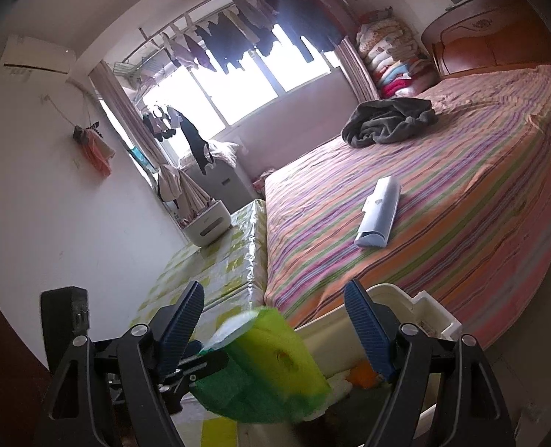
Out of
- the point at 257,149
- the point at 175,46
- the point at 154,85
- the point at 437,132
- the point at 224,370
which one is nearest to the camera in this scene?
the point at 224,370

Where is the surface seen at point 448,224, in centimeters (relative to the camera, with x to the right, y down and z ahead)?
(24.9, 0.0, 25.8)

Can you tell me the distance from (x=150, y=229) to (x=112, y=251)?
0.44 meters

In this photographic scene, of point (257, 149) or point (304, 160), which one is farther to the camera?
point (257, 149)

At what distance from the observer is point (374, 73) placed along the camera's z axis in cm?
202.9

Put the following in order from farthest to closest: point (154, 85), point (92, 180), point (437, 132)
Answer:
point (154, 85) > point (92, 180) > point (437, 132)

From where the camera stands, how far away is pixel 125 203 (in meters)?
1.24

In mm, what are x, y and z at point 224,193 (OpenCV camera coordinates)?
(-501, -300, 2198)

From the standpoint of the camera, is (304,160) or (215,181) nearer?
(304,160)

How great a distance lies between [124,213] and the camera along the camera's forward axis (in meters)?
1.19

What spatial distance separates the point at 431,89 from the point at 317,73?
1.56m

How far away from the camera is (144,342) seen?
6.3 centimetres

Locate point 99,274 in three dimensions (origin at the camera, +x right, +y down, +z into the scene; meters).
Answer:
(-0.815, 0.233, 0.803)

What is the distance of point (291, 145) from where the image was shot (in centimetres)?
261.0

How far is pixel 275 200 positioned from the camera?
0.91m

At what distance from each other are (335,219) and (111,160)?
1.57 meters

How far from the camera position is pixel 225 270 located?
1.875 ft

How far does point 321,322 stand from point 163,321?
20.4cm

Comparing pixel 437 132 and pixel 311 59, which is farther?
pixel 311 59

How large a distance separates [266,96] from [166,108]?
1.28 m

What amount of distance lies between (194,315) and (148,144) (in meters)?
1.97

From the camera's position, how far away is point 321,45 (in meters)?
1.85

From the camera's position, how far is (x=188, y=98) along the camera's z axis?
7.749ft
